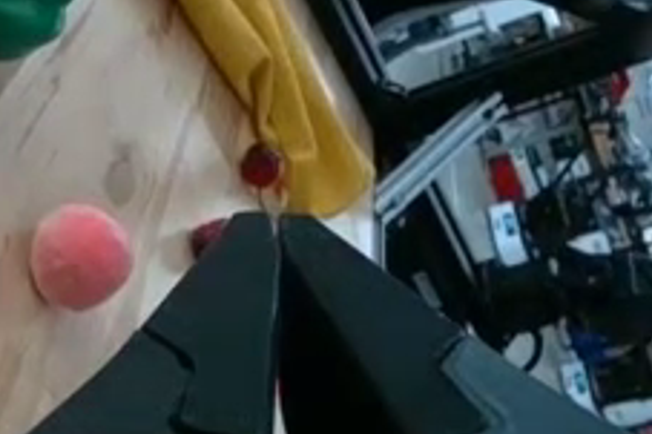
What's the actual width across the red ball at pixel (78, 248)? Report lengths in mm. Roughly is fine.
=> 32 millimetres.
